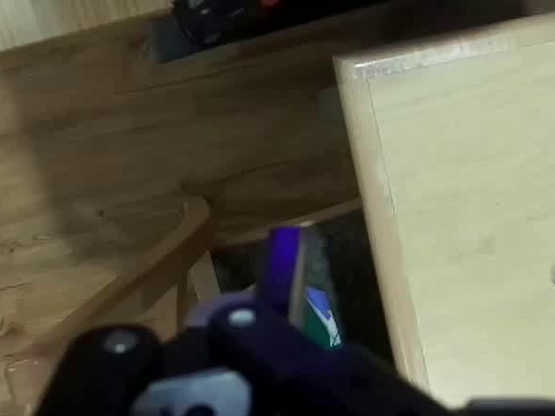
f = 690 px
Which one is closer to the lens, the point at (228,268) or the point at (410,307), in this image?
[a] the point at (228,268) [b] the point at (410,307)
b
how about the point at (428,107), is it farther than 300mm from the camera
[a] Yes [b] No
a
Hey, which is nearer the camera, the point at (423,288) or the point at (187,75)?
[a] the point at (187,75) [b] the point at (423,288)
b
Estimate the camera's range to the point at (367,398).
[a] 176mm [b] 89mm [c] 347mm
b
